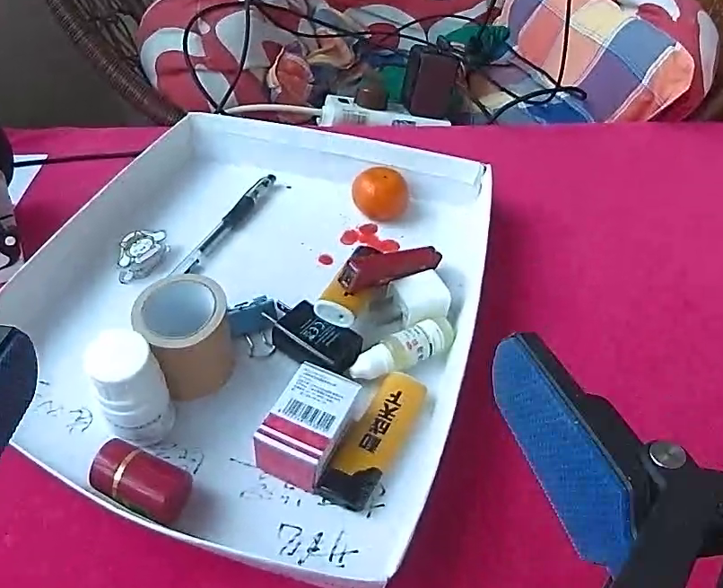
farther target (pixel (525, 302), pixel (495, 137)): Pixel (495, 137).
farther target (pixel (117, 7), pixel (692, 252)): Pixel (117, 7).
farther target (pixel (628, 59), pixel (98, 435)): Pixel (628, 59).
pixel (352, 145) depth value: 0.413 m.
